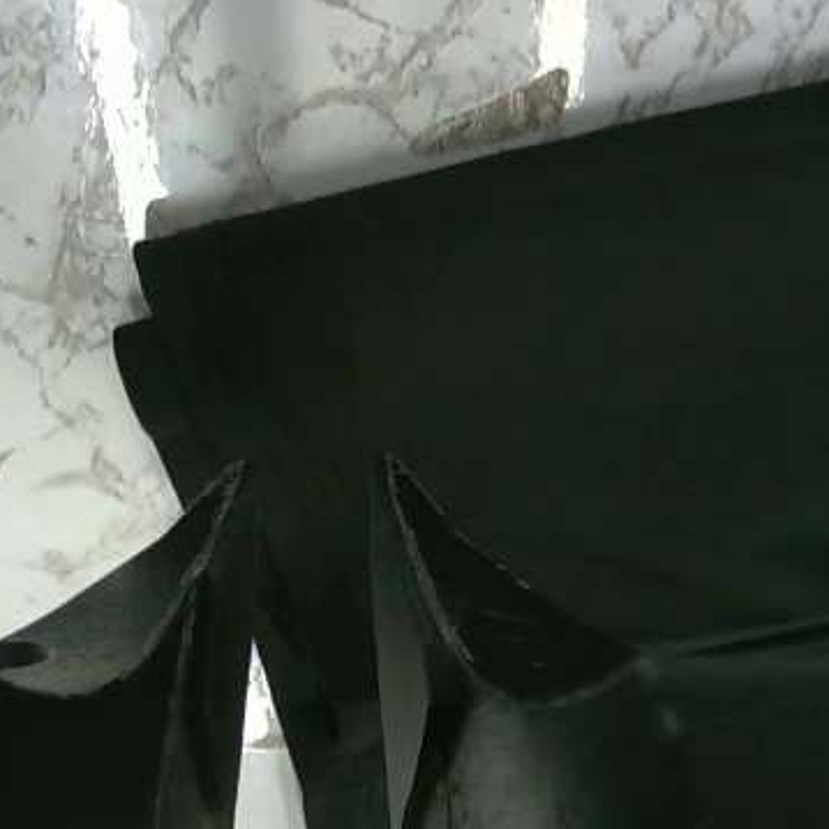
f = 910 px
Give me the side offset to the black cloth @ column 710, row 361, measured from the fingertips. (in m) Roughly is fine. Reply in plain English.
Measured left/right from the fingertips, the black cloth @ column 710, row 361 sits 0.08 m right.
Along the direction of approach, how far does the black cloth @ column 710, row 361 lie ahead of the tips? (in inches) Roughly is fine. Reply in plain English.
Moving straight along its axis, the tool tip reaches the level of the black cloth @ column 710, row 361 after 1 in.
